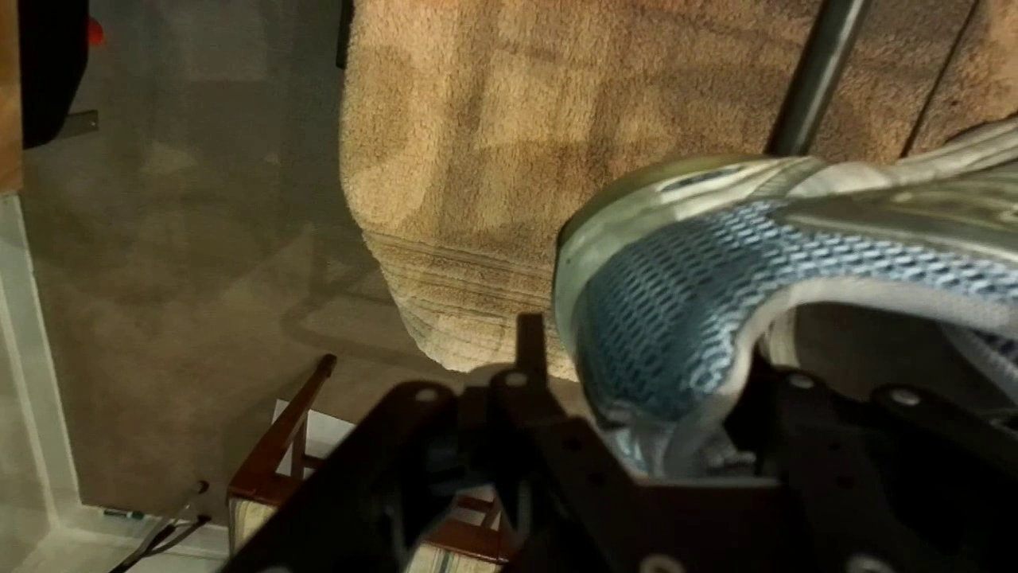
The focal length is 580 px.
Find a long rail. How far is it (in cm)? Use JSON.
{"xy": [819, 76], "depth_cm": 18.6}
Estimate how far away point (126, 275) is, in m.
1.29
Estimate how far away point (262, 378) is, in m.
1.38
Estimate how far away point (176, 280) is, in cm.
128.7
